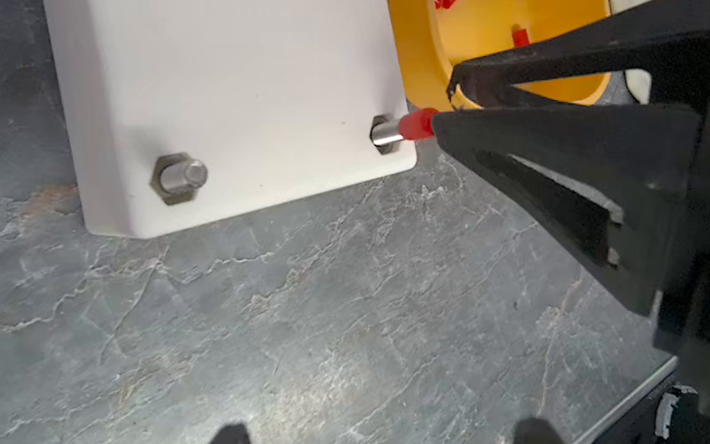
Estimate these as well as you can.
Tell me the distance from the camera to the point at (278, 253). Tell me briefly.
0.308 metres or so.
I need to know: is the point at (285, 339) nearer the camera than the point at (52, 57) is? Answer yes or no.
No.
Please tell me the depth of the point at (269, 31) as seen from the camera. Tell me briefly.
0.187 metres or so.
